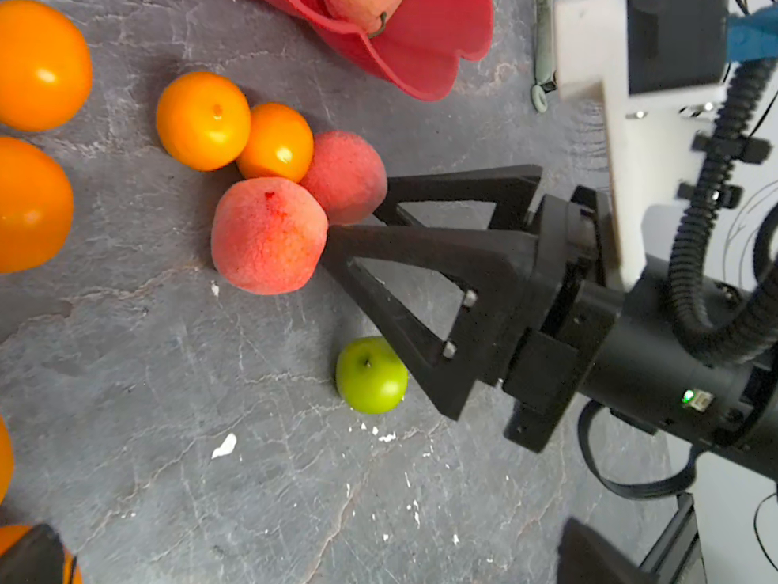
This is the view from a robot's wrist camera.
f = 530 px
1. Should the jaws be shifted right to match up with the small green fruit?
yes
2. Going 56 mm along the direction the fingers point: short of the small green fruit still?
yes
